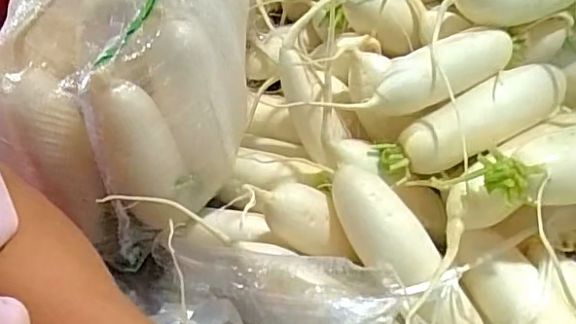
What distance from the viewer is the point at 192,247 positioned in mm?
535

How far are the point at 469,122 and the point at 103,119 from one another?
12.99 inches

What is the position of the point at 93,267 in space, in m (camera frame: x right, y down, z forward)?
(-0.113, 0.061, 0.314)

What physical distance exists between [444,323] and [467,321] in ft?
0.06

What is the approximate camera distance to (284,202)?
48.9 centimetres

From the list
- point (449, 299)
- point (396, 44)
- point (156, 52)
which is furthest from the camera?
point (396, 44)

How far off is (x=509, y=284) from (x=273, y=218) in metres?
0.20

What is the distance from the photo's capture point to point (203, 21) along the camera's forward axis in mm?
474

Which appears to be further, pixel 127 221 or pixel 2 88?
pixel 127 221

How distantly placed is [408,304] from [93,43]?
0.33m

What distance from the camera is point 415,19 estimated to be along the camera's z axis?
624 millimetres

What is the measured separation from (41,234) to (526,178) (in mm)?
350

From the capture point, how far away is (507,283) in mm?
493

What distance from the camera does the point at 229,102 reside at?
519 millimetres

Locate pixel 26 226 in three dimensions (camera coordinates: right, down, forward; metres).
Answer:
(-0.150, 0.037, 0.306)

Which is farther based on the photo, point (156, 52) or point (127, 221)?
point (127, 221)

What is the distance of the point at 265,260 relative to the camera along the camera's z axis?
0.46 metres

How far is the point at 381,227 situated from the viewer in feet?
1.57

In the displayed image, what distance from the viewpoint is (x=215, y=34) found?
1.565 ft

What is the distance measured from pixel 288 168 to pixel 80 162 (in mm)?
215

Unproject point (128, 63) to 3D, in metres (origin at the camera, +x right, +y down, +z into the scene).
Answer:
(-0.123, -0.076, 0.415)

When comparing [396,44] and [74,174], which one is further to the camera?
[396,44]

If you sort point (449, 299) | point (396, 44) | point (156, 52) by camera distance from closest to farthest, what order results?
point (156, 52), point (449, 299), point (396, 44)
